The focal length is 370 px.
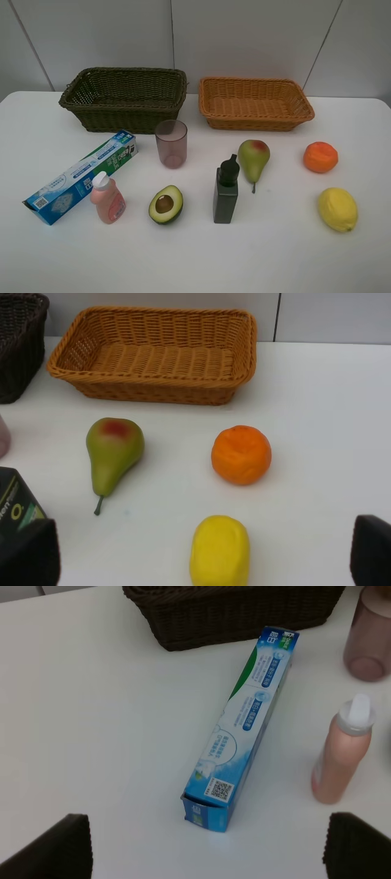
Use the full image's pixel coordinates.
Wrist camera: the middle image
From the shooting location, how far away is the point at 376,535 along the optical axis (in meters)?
0.097

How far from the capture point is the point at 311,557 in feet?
1.309

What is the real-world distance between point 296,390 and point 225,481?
0.682 feet

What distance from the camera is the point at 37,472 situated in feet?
1.604

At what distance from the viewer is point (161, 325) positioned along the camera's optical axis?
64.0cm

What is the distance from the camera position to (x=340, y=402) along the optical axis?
0.557m

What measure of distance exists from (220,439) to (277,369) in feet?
0.745

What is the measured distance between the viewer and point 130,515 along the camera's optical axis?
1.446 ft

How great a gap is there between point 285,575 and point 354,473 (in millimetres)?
168

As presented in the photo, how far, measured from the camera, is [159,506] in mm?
446

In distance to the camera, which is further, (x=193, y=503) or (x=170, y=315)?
(x=170, y=315)

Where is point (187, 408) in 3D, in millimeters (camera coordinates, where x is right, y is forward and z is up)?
(-12, 560, 46)

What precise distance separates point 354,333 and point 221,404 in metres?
0.275

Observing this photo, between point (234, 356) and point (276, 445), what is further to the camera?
point (234, 356)

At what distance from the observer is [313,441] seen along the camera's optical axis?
508 millimetres

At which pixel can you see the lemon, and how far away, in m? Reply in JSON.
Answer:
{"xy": [220, 541], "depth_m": 0.356}

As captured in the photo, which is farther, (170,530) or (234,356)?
(234,356)

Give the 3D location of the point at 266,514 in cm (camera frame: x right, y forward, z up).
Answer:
(8.3, 43.5, -8.7)
